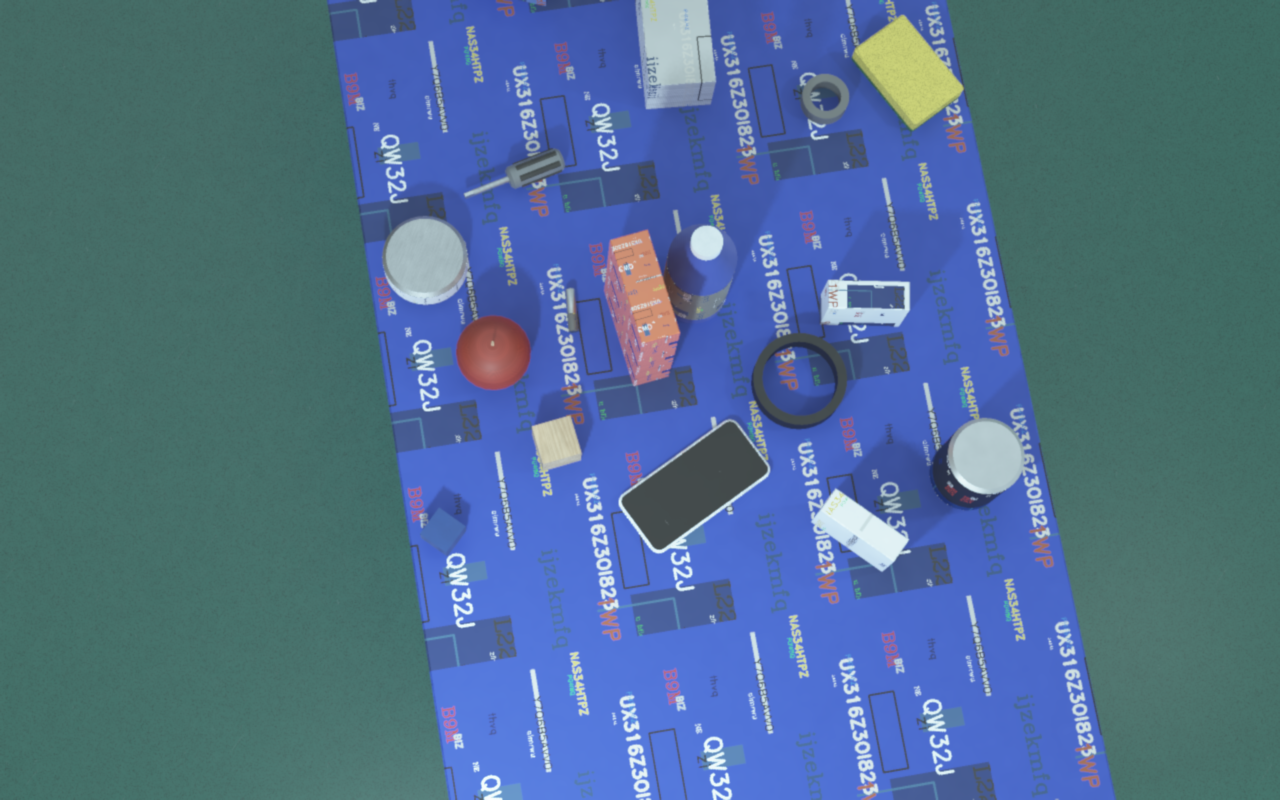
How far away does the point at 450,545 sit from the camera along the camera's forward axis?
6.990 feet

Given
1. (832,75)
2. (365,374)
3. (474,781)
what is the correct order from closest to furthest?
1. (474,781)
2. (832,75)
3. (365,374)

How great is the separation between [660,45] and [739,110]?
0.119 metres

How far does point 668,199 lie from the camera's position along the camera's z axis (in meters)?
2.246

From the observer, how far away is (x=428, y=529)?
2133 mm

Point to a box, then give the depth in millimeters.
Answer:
[864, 303], 2161 millimeters

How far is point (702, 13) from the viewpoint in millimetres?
2216

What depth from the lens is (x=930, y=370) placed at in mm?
2222

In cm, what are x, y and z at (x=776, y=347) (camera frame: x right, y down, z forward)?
(13.7, -5.3, 219.5)

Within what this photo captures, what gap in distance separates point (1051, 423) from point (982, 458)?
1083mm

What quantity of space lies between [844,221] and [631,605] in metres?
0.454

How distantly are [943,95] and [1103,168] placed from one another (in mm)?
1040

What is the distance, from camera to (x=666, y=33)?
2.210 meters

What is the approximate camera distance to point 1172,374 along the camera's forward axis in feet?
10.386

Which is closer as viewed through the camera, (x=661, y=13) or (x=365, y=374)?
(x=661, y=13)

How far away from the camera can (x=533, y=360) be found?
2.205 meters

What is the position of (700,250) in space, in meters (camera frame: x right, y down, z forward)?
(0.057, -0.140, 2.043)

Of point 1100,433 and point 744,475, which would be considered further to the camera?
point 1100,433
